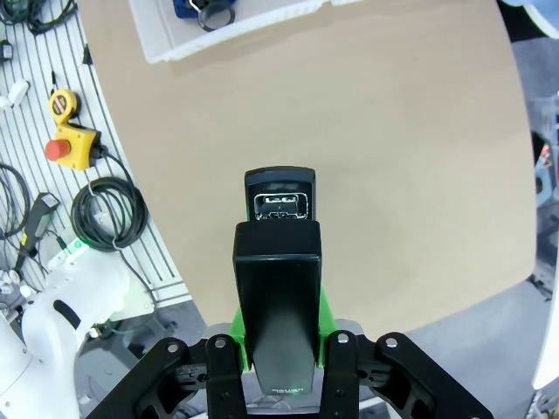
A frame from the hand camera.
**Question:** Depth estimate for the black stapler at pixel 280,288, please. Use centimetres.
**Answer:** approx. 9.6 cm

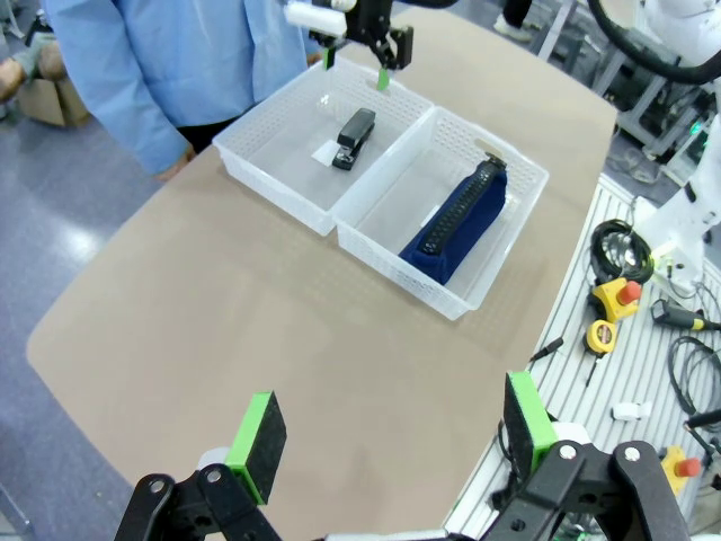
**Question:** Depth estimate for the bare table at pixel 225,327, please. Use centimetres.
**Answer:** approx. 50.3 cm

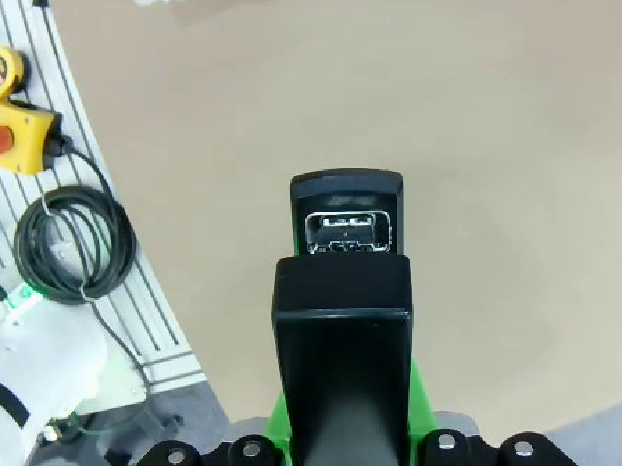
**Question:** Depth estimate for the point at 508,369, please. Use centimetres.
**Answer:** approx. 45.2 cm

